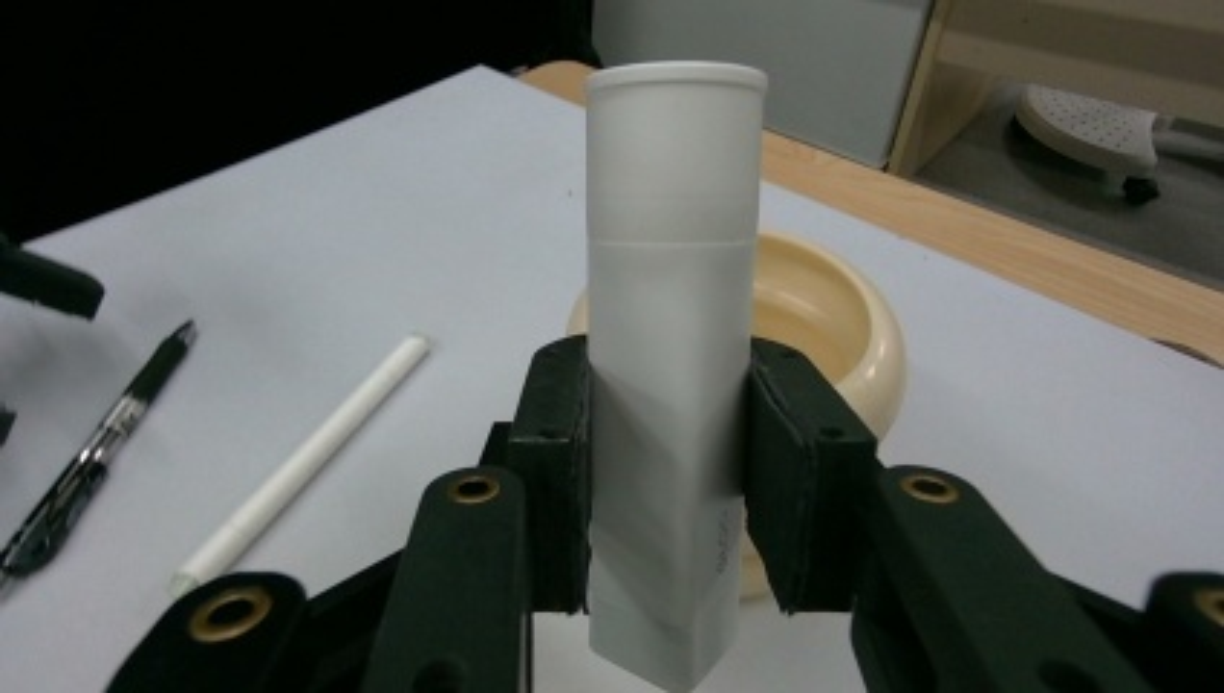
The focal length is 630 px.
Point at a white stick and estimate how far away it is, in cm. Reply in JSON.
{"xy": [269, 498], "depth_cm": 25.1}
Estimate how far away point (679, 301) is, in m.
0.08
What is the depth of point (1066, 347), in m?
0.30
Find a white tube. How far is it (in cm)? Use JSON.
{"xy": [674, 111], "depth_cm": 7.8}
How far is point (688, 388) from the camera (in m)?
0.09
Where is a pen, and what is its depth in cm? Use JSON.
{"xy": [33, 550], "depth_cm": 24.1}
